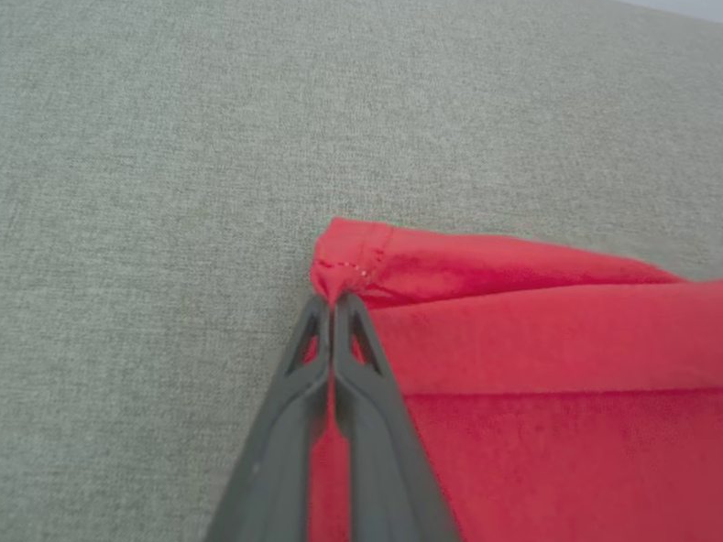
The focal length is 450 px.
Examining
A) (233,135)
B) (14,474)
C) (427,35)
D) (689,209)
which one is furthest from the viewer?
(427,35)

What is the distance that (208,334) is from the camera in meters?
0.131

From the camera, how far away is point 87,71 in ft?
0.563

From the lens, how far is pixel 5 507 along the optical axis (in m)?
0.106

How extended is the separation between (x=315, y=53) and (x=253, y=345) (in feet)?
0.448

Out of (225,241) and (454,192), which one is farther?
(454,192)

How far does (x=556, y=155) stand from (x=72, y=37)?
21.2cm

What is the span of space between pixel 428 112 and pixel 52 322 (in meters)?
0.158

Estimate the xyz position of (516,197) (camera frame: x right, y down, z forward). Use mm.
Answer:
(58, -28, 173)

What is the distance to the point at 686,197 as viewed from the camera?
7.53 inches

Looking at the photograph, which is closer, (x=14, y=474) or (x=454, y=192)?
(x=14, y=474)

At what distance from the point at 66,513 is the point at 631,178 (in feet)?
0.741

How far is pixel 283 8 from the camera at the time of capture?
0.695 feet

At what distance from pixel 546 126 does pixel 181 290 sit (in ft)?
0.534

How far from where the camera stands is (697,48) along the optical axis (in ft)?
0.851

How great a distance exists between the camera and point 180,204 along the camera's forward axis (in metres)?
0.149

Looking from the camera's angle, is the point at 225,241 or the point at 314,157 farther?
the point at 314,157

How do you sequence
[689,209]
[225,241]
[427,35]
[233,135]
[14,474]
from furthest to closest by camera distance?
[427,35] > [689,209] > [233,135] > [225,241] > [14,474]

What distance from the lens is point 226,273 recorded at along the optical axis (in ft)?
0.461

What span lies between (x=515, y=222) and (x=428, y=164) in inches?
1.53

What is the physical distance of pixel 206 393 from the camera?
125 millimetres

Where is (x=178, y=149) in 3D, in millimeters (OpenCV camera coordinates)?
(-67, -45, 159)

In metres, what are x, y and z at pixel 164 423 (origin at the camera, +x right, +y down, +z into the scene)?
(-0.054, 0.042, 0.120)
